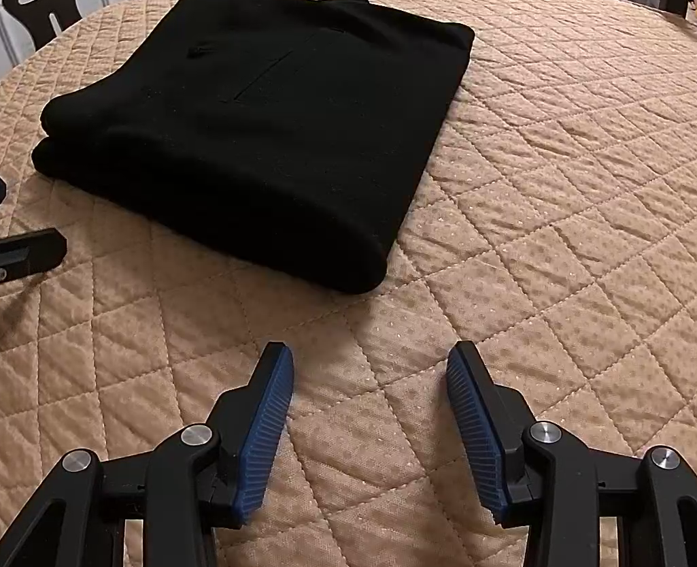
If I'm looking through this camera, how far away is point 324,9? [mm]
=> Approximately 219 mm.
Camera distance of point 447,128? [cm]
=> Roughly 19.2 cm.
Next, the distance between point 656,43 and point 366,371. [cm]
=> I'd say 43.0 cm.
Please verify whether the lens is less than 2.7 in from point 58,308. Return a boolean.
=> False
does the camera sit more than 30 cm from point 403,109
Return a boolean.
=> False
